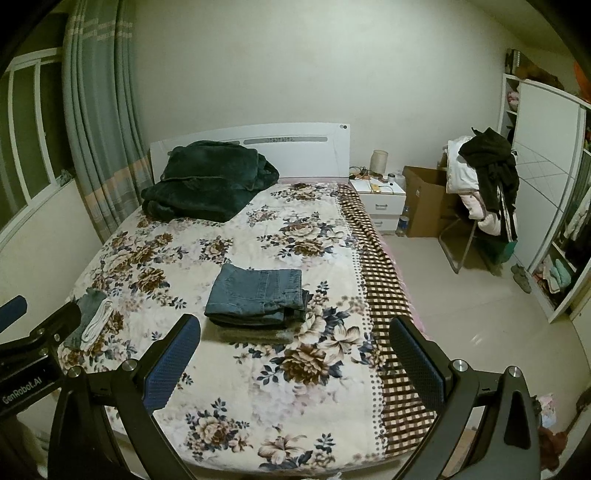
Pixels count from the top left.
Does the grey garment near (255, 335) lie beyond 0.4 m of the camera?
=> yes
What's the distance to the spot at pixel (216, 384) from the camera position (m)? A rough figure will do.
=> Maybe 0.57 m.
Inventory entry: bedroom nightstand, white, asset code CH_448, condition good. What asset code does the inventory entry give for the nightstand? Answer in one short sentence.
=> The asset code is CH_448.
Measure how much further back the spot at pixel (293, 141) is relative to the spot at pixel (227, 309). Answer in m. A rough figure will do.
=> I'd say 1.08 m.
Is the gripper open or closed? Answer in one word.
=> Open
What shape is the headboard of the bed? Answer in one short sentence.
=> The headboard is roughly rectangular.
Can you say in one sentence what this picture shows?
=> A robot gripper's view of a bedroom with clothes on a floral-covered bed, a white nightstand, a chair piled with clothes and a white wardrobe.
